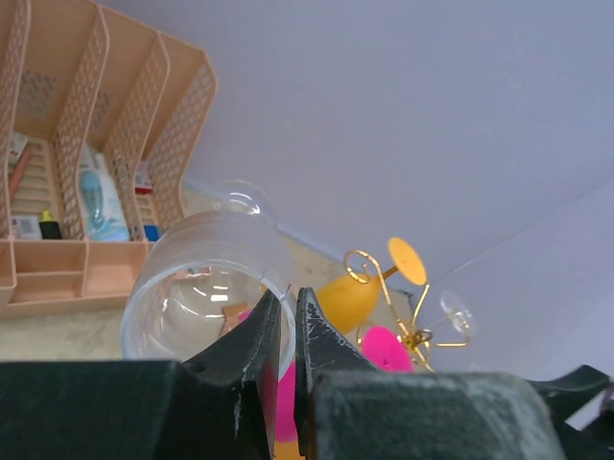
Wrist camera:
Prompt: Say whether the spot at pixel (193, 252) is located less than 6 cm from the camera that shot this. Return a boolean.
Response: False

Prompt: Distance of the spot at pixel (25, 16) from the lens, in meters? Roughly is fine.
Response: That's 0.41 m.

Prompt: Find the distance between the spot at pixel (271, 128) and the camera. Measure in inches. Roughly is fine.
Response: About 29 in from the camera.

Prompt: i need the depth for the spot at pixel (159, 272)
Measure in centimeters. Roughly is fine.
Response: Depth: 13 cm.

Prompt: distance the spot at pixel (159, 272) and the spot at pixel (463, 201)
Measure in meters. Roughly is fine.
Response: Roughly 0.90 m.

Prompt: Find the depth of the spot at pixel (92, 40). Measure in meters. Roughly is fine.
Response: The spot at pixel (92, 40) sits about 0.50 m away.

